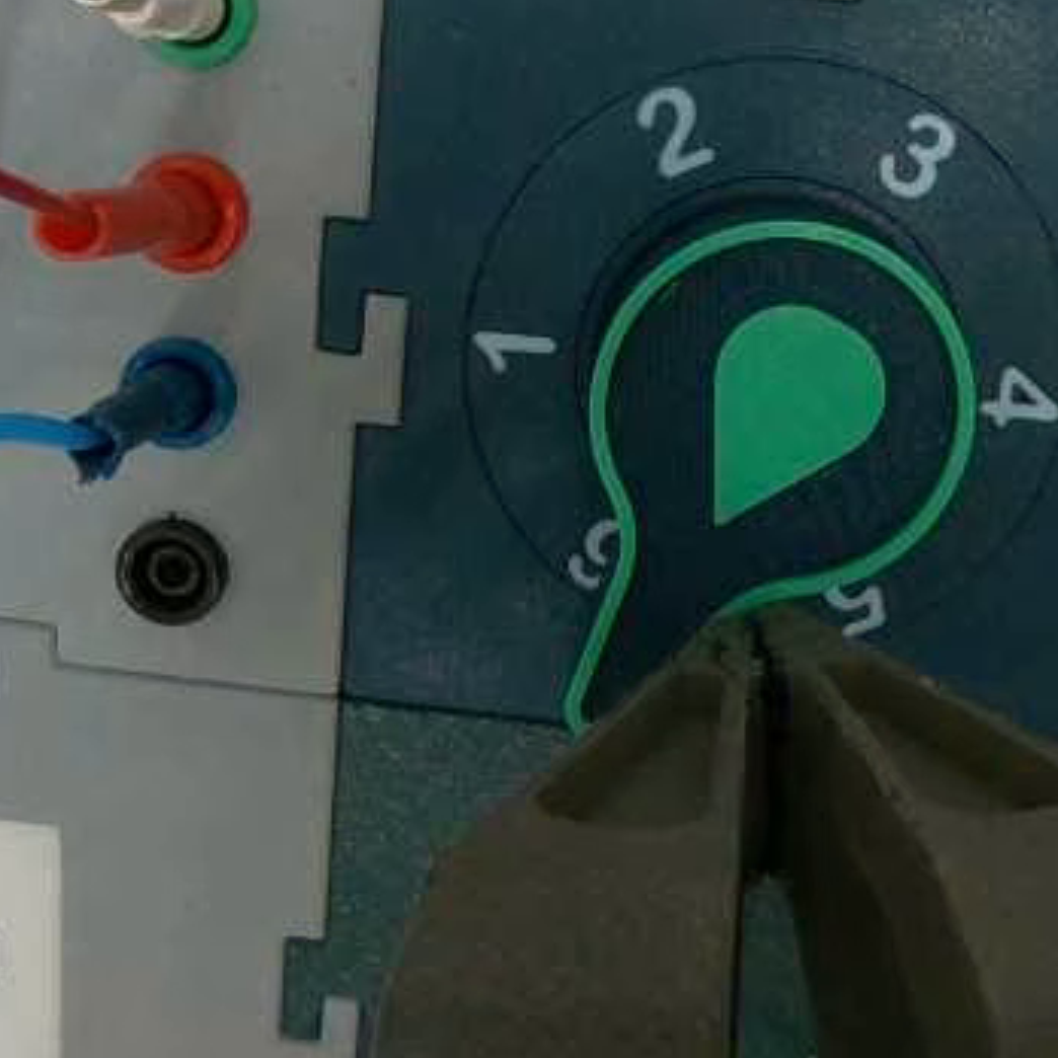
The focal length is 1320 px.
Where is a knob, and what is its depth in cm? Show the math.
Pixel: (788, 421)
Opposite edges: (595, 465), (952, 494)
Size in the image = sqrt((952 - 595)^2 + (494 - 465)^2) = 358 px
Real size: about 3.9 cm
Distance = focal length * real size / size in the image = 1320 * 3.9 / 358 = 14.4 cm
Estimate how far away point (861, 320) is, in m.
0.139
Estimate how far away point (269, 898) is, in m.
0.180
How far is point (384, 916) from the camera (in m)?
0.181
